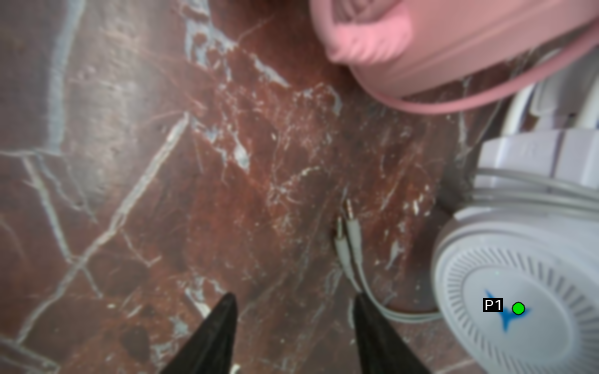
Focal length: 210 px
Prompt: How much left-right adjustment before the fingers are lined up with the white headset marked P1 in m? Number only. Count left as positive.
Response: -0.11

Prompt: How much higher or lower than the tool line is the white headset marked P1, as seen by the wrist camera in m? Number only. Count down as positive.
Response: 0.01

